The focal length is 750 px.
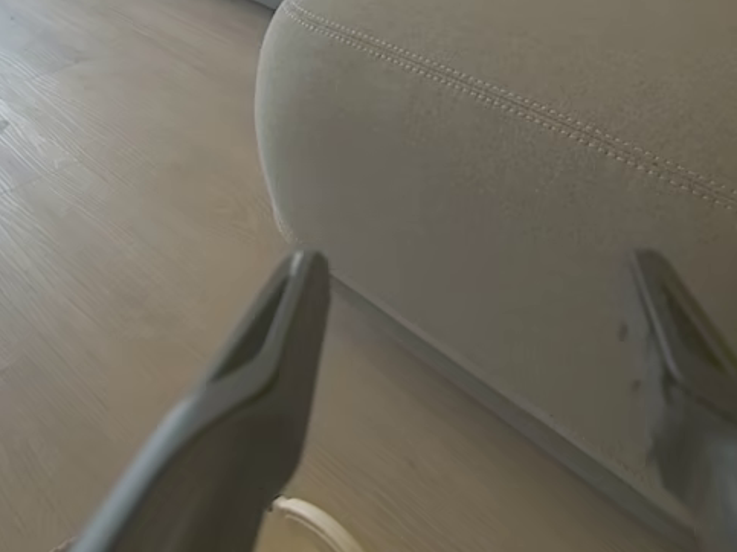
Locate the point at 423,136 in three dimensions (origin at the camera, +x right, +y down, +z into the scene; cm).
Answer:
(3.7, -9.6, 51.4)

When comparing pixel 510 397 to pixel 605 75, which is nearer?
pixel 605 75

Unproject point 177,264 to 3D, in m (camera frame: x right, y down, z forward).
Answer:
(-0.209, -0.016, 0.887)

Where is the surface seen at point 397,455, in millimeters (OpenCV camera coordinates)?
(27, 153, 679)

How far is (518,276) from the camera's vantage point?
49.2cm

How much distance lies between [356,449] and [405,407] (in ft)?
0.195

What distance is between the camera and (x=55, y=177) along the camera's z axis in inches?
40.61

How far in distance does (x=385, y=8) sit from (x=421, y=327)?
0.252 m

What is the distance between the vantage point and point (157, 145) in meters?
1.080

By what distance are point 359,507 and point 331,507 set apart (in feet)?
0.072

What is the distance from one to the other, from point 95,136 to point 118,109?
0.081 m

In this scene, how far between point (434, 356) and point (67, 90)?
826 mm

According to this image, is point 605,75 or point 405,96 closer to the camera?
point 605,75

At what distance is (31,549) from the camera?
639 mm

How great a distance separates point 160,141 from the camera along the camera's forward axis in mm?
1092

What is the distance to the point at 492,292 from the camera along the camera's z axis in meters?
0.521

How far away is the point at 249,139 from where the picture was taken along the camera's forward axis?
108.6 centimetres

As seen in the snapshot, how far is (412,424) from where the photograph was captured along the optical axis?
702mm

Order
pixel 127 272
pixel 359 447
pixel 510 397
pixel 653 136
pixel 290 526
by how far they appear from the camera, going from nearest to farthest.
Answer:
pixel 653 136 < pixel 290 526 < pixel 510 397 < pixel 359 447 < pixel 127 272

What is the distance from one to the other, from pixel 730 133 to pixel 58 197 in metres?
0.843

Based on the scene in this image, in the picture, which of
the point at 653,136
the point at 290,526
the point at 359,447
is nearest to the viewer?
the point at 653,136

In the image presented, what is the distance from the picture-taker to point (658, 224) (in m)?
0.397

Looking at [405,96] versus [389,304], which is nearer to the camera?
[405,96]
